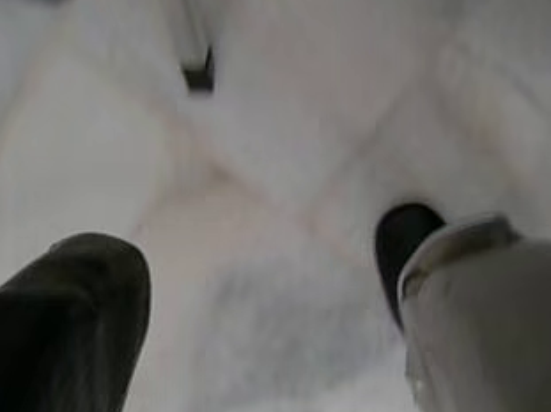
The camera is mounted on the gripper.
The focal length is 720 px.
camera-to-surface at column 80, row 55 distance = 24.6 inches
distance the surface at column 39, row 61 to the surface at column 243, row 11 = 7.1 inches
depth at the surface at column 220, row 381 = 25.0 inches
the surface at column 312, row 117 ↔ the surface at column 220, row 381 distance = 9.6 inches
distance from the surface at column 80, row 55 to the surface at column 436, row 126 = 12.1 inches
depth of the surface at column 243, row 11 = 23.8 inches
the surface at column 39, row 61 z-depth = 24.8 inches
